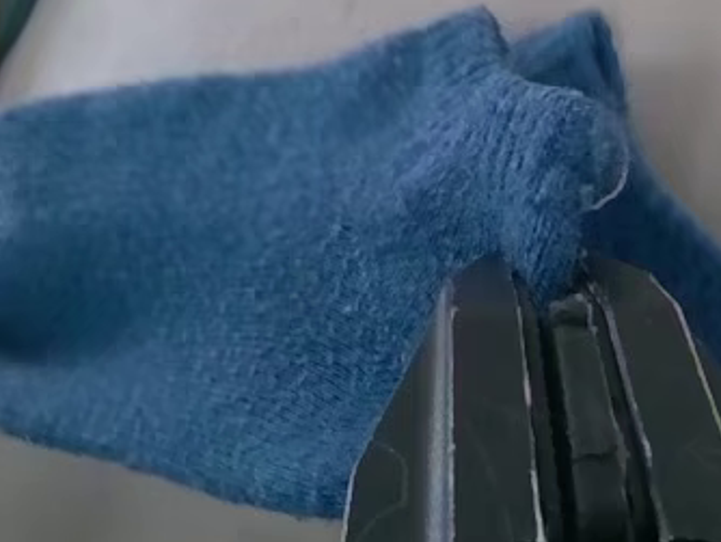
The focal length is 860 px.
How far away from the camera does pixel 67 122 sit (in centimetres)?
17.8

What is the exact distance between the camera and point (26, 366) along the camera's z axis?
0.180m

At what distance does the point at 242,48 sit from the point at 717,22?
14.0cm

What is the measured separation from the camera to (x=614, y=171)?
0.308 ft

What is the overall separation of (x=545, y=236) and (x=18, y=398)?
0.125 m

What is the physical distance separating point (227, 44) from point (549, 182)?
17.9cm

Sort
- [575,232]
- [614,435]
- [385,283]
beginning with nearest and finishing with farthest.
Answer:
[614,435] → [575,232] → [385,283]

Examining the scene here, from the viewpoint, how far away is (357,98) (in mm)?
142

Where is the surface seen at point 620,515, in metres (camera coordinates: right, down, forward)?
(0.018, 0.017, 0.060)

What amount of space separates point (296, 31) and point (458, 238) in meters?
0.136

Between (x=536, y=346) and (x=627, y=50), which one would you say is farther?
(x=627, y=50)

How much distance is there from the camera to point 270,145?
6.04 inches

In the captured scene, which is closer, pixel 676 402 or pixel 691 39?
pixel 676 402

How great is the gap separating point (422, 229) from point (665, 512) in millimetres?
65

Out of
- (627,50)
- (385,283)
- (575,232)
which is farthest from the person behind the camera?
(627,50)

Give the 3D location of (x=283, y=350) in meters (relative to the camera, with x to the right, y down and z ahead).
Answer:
(-0.012, 0.012, 0.138)

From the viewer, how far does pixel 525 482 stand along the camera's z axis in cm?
6.0

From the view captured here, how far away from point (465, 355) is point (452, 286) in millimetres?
13

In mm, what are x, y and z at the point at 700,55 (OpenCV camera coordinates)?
(61, -39, 145)

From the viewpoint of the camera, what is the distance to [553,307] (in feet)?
0.264

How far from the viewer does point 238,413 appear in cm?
14.1

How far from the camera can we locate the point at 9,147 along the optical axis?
0.180m
